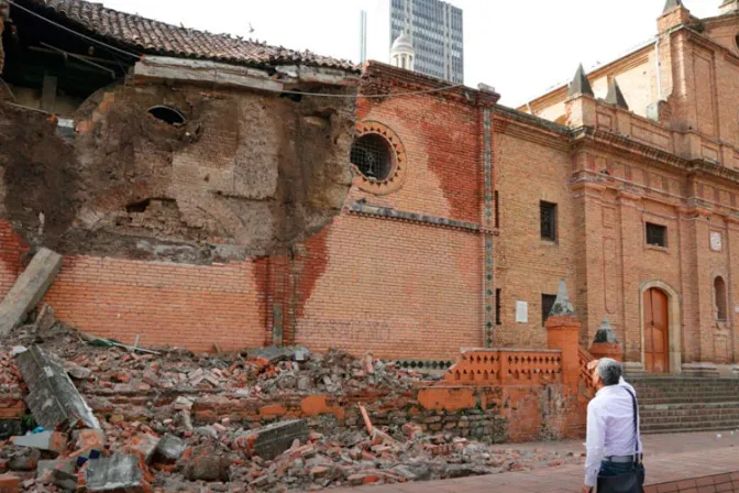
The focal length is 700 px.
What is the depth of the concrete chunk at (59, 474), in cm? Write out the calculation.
Edges: (36, 474), (76, 474)
Real size ≈ 38.8 cm
Size in pixels = 76 - 36 = 40 px
Distance = focal length * real size / size in pixels = 700 * 38.8 / 40 = 679.0 cm
